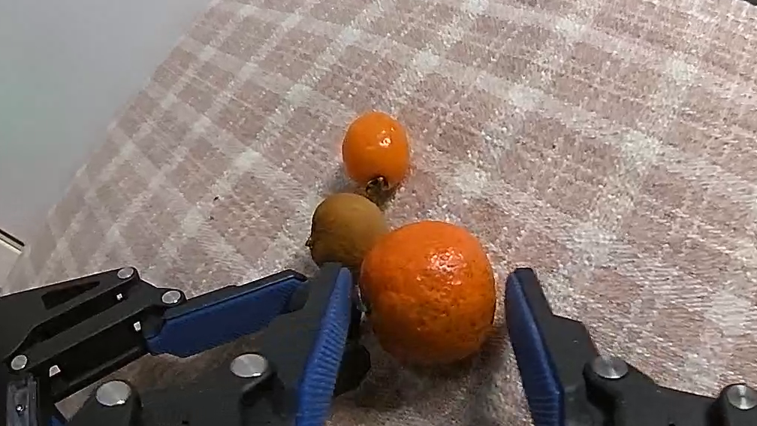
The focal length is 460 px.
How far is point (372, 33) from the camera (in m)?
0.216
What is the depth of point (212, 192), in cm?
19.7
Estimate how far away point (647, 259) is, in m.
0.125
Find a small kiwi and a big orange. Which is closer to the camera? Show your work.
Small kiwi: pixel (346, 224), depth ≈ 14.3 cm
Big orange: pixel (426, 278), depth ≈ 10.8 cm
Comparison: 10.8 < 14.3
Closer to the camera: big orange
